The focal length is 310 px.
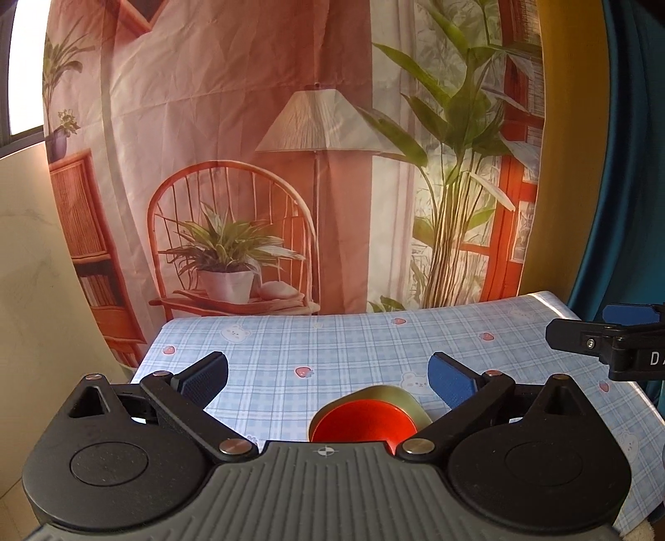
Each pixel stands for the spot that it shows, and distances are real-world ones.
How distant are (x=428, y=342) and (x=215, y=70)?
60.9cm

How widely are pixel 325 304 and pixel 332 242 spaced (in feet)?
0.50

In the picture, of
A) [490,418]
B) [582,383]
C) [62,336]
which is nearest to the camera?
[490,418]

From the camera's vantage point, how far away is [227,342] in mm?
527

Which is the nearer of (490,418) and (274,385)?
(490,418)

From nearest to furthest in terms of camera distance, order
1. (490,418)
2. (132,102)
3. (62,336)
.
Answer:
(490,418)
(132,102)
(62,336)

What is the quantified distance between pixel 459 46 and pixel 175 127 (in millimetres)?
542

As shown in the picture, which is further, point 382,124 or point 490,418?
point 382,124

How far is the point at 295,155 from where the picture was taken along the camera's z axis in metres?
0.52

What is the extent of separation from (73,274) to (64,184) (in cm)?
26.8

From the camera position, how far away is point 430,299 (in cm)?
66.6

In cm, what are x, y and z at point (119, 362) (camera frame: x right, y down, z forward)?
(-67.4, 26.8, 83.7)

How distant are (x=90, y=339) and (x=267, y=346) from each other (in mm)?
737

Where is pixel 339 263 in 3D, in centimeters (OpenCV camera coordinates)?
(2.9, -3.5, 63.7)

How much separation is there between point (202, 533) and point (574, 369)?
1.933 ft

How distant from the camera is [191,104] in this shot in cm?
47.0

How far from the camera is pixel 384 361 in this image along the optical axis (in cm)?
47.6

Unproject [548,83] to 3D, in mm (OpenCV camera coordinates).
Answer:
(442, -391, 404)

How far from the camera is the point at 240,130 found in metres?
0.50

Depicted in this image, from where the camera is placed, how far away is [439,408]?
38.4 cm

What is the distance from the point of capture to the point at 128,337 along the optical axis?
0.77 meters

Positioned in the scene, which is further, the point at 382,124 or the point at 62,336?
the point at 62,336

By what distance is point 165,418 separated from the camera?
0.07 metres
